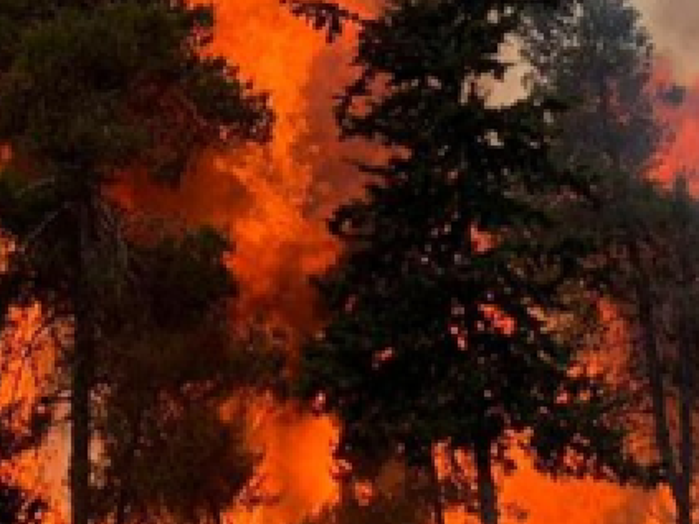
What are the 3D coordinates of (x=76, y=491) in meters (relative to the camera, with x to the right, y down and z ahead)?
(-6.56, 5.51, 28.09)

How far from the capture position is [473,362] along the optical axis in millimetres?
26010

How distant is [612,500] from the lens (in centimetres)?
7430

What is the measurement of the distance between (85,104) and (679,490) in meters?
20.7

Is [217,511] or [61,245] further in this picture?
[217,511]

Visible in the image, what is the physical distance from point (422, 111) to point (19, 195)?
32.0 feet

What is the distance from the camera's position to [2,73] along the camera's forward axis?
29.5 metres

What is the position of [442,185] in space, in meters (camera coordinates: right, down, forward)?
(1.93, -1.69, 26.69)

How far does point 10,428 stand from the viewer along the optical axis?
32754mm

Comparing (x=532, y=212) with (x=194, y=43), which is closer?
(x=532, y=212)

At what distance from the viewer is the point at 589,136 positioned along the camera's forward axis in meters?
39.5

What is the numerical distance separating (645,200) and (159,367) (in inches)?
647

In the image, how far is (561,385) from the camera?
27.2 meters

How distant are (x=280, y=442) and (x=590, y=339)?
90.1 ft

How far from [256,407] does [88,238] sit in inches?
1128

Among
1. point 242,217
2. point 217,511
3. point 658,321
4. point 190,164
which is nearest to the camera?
point 190,164

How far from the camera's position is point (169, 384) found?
41641mm

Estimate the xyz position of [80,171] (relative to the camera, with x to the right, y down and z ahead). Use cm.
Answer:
(-657, -222, 2828)

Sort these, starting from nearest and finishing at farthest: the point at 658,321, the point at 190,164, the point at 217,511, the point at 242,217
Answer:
the point at 190,164 → the point at 658,321 → the point at 217,511 → the point at 242,217

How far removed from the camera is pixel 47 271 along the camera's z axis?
1176 inches

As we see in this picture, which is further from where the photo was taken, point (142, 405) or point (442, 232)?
point (142, 405)

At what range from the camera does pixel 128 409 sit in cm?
4039

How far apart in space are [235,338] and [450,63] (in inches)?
812
